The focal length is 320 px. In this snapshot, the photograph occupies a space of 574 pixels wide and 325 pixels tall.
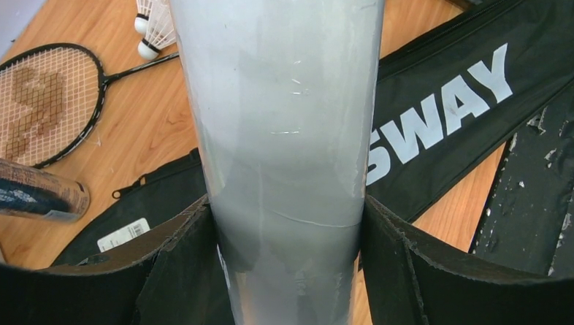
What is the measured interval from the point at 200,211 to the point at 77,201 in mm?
337

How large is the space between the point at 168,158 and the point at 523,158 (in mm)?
394

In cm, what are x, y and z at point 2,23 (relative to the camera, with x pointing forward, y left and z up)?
(50.7, 45.2, 22.1)

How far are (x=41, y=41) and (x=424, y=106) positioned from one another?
57.0cm

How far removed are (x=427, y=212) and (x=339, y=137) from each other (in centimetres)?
26.6

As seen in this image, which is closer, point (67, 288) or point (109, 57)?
point (67, 288)

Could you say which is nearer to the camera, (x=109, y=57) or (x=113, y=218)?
(x=113, y=218)

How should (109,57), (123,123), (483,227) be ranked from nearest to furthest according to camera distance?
(483,227), (123,123), (109,57)

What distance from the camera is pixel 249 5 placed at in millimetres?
71

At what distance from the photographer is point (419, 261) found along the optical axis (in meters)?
0.078

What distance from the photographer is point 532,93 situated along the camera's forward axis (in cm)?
30.8

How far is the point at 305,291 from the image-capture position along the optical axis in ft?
0.383

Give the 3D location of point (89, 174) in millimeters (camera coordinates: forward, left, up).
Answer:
(405, 253, -16)

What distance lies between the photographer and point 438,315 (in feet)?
0.218

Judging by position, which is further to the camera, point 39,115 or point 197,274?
point 39,115

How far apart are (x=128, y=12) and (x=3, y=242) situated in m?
0.358

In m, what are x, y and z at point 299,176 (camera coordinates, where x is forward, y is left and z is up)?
(0.092, -0.004, -0.004)

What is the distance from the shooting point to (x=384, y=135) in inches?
13.37

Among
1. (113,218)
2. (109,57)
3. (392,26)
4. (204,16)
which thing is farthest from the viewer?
(109,57)

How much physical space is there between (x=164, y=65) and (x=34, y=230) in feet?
0.874

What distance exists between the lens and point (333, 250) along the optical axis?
111 millimetres

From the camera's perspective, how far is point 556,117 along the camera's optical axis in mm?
317

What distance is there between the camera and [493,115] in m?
0.315
